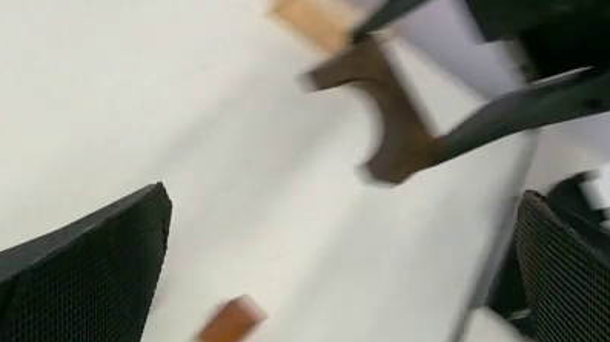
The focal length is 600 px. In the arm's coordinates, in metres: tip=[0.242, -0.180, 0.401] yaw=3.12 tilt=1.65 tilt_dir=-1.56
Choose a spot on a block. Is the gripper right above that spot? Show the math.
Block: at (237, 318)
Where the gripper would land: below the image
Gap right in the image: about 0.057 m
Gap up in the image: about 0.146 m
Image right, in the arm's axes = (cos(yaw), sin(yaw)) = (cos(3.12), sin(3.12)) = (-1.000, 0.022)
Image up, in the arm's axes = (-sin(yaw), cos(yaw)) = (-0.022, -1.000)
Move = gap right * image right + gap up * image up = 0.057 * (-1.000, 0.022) + 0.146 * (-0.022, -1.000) = (-0.060, -0.145) m
Goal = tip + move = (0.242, -0.180) + (-0.060, -0.145) = (0.182, -0.325) m
Distance to move = sqrt((-0.060)^2 + (-0.145)^2) = 0.157 m
Lined up (within 0.02 m)? 0.157 >= 0.02, so no
